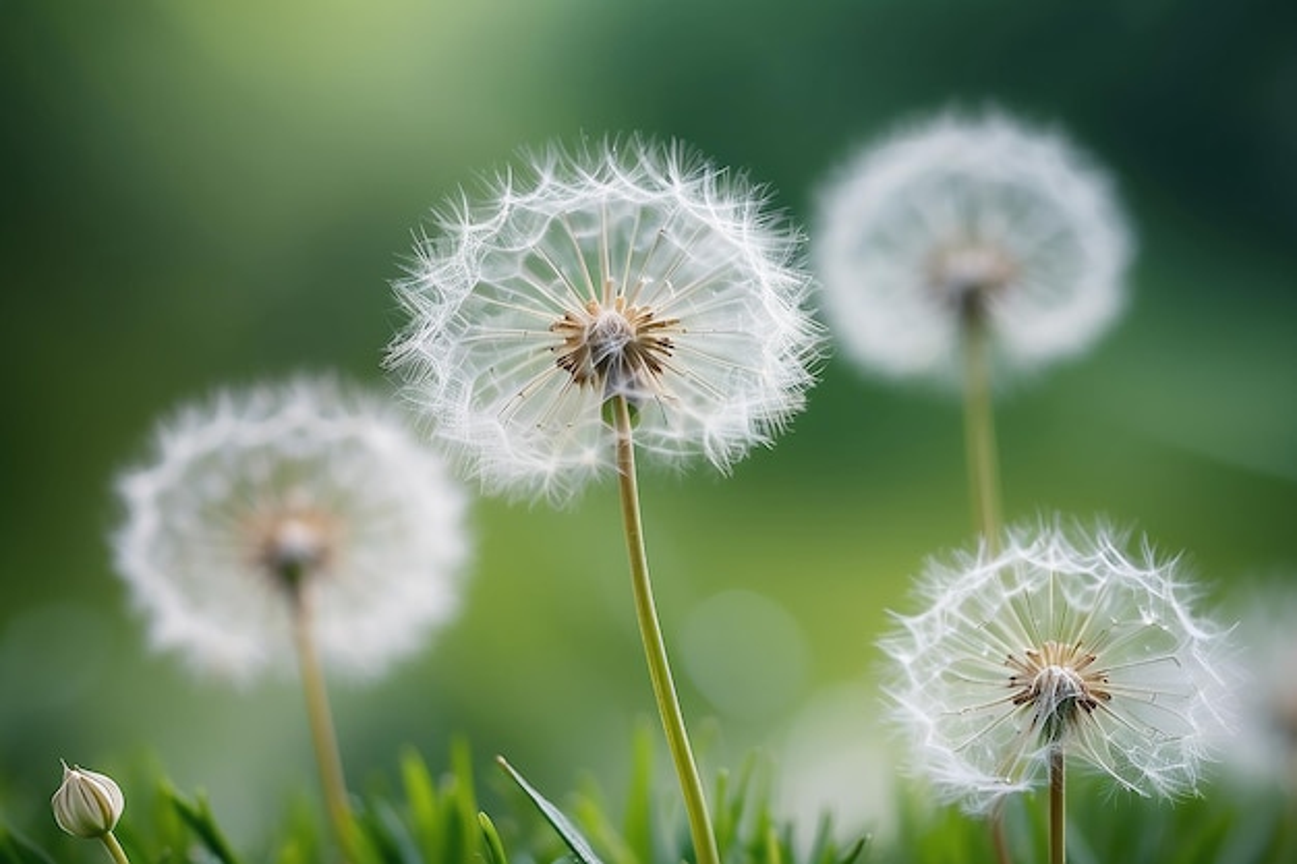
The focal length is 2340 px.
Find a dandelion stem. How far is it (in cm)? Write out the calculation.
Location: (981, 432)
Endpoints: (970, 313), (991, 552)
Size in pixels = sqrt((991 - 970)**2 + (552 - 313)**2) = 240 px
Physical size ~ 3.1 cm
Depth = focal length * physical size / size in pixels = 2340 * 3.1 / 240 = 30.2 cm
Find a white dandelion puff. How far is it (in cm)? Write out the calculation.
Location: (606, 318)
Endpoints: (390, 355), (809, 284)
Size in pixels = sqrt((809 - 390)**2 + (355 - 284)**2) = 425 px
Physical size ~ 4.8 cm
Depth = focal length * physical size / size in pixels = 2340 * 4.8 / 425 = 26.4 cm
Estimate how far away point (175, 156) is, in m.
0.455
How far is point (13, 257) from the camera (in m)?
0.446
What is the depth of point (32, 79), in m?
0.439
